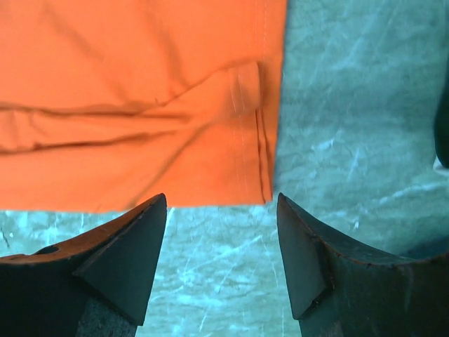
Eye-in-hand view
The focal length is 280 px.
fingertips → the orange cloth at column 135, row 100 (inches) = 4
